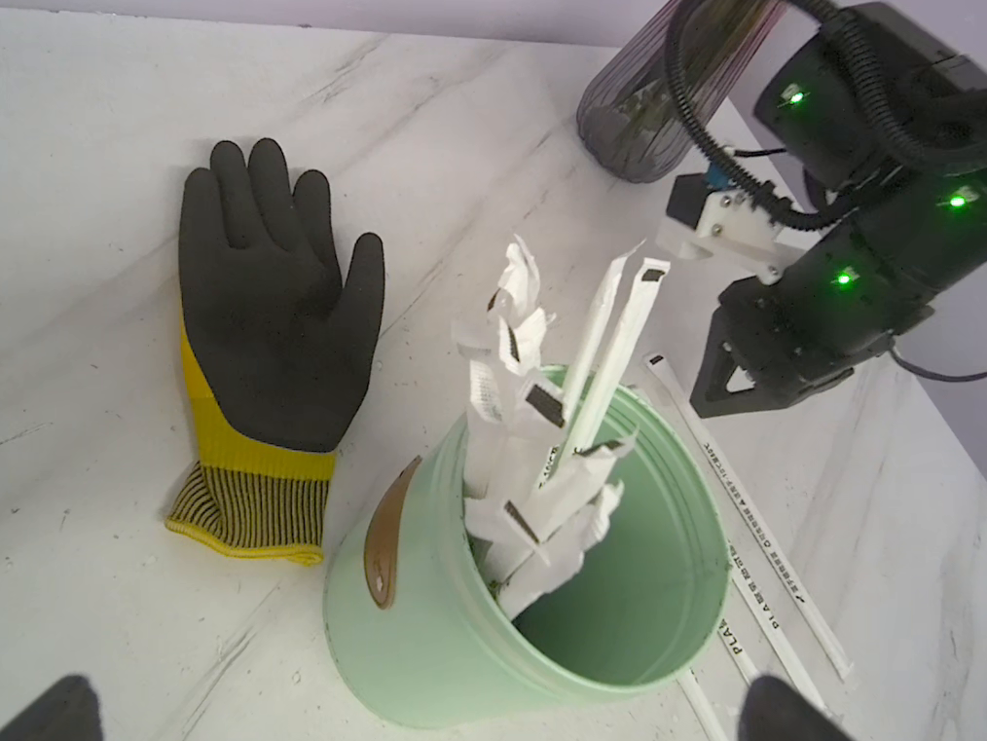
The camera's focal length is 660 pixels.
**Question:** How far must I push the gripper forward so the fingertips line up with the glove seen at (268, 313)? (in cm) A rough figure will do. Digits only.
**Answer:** 27

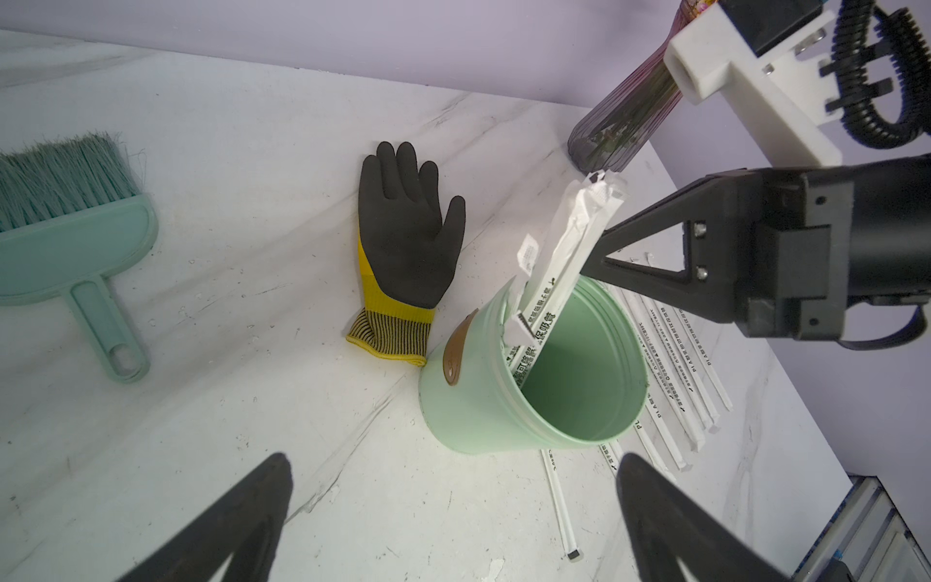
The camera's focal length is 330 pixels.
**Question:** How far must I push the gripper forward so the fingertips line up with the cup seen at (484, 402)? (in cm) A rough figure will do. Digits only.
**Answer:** 9

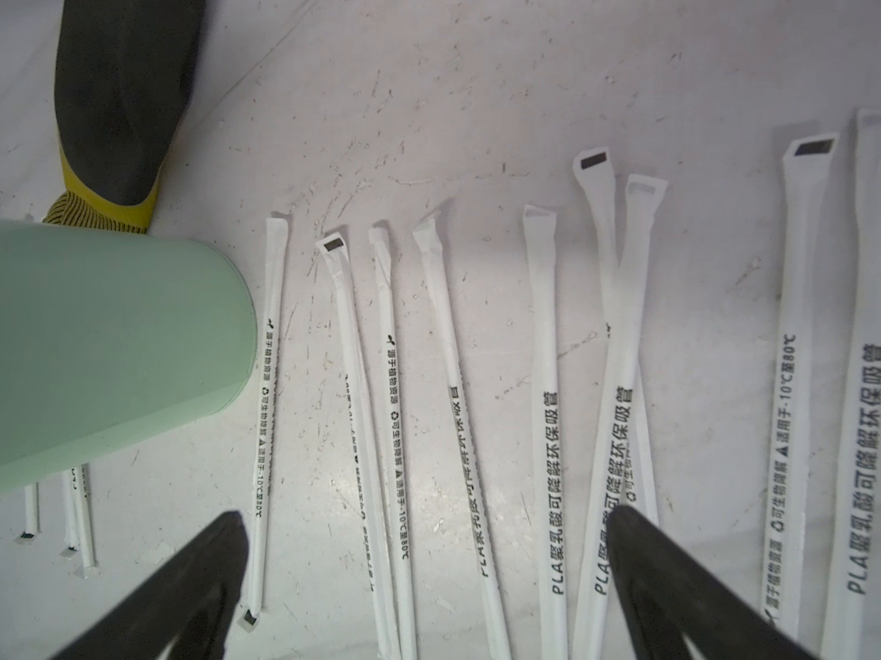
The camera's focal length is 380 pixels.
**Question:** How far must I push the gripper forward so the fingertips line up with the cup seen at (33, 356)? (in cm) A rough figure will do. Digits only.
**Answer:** 4

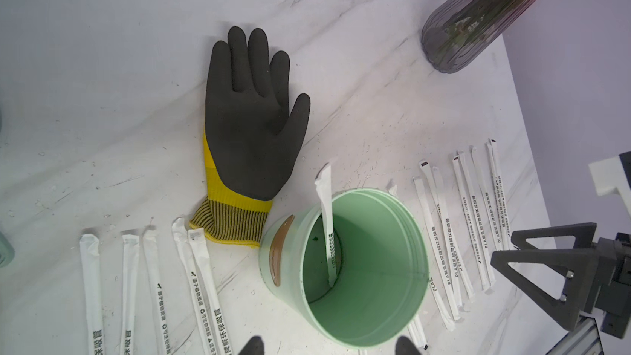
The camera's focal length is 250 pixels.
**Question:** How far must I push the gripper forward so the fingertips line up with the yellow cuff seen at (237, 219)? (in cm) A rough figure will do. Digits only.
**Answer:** 18

